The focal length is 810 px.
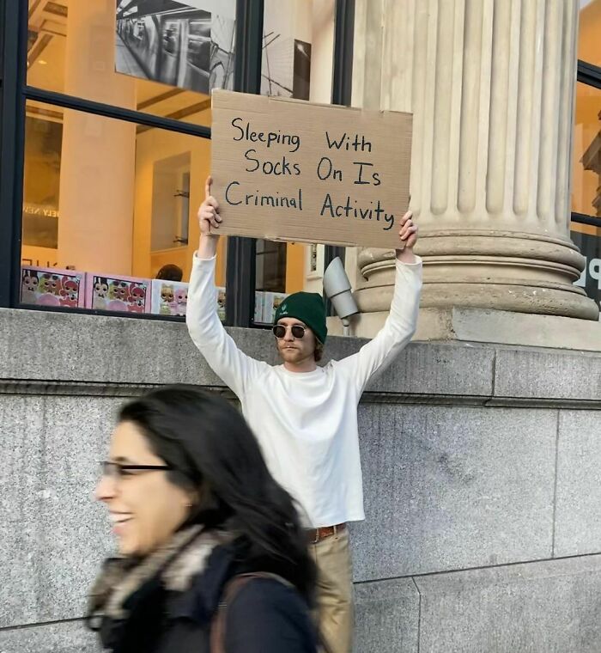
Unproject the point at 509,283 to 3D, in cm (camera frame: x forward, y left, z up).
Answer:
(543, -140, 28)

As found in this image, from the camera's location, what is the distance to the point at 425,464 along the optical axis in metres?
4.80

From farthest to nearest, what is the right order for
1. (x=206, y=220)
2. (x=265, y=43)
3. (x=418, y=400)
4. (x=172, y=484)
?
(x=265, y=43) → (x=418, y=400) → (x=206, y=220) → (x=172, y=484)

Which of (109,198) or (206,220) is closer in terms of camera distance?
(206,220)

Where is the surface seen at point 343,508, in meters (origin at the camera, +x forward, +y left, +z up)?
(3.52, -0.19, -0.79)

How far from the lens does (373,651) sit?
14.7 feet

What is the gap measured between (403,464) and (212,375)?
1.36m

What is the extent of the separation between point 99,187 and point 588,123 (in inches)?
204

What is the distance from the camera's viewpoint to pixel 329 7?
6195mm

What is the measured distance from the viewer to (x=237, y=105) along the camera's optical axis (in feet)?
11.4

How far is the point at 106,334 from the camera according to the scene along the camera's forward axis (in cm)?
376

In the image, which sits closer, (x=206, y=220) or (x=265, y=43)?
(x=206, y=220)

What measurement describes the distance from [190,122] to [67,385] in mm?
2351

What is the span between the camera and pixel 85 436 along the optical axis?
371 cm

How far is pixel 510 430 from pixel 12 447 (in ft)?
10.2

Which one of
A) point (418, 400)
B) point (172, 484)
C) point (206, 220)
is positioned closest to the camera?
point (172, 484)

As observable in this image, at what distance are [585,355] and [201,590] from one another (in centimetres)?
476

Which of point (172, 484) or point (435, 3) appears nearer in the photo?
point (172, 484)

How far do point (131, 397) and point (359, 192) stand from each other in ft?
4.77

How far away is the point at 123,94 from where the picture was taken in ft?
16.9

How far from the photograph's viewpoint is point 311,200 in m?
3.64

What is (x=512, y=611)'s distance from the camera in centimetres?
508

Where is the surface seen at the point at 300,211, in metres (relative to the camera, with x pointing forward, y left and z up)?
(3.62, 0.00, 0.51)
